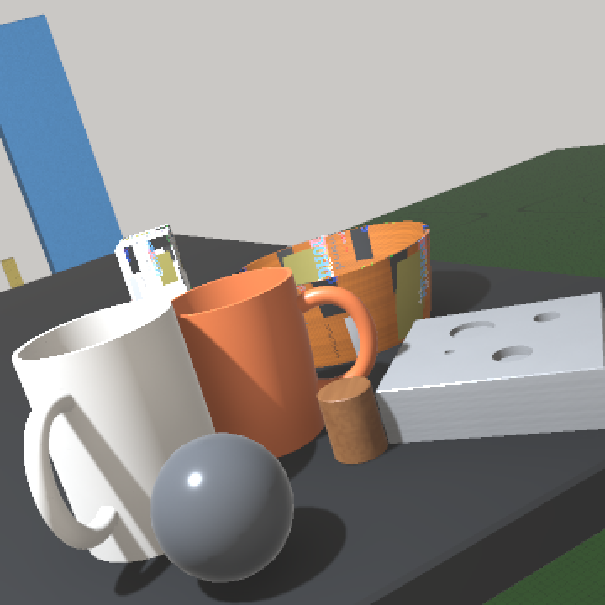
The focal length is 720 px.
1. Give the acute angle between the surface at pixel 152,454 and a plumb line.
0 deg
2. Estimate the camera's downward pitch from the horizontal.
14 deg
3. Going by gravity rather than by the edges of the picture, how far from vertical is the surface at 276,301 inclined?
1 deg
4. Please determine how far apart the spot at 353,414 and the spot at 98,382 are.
124 millimetres
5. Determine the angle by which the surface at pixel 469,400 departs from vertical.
0 deg
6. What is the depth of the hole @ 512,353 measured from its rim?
5 millimetres
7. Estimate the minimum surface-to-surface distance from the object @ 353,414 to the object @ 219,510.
53 millimetres
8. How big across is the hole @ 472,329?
25 millimetres
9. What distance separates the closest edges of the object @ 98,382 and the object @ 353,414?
54 millimetres
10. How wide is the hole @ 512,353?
20 millimetres
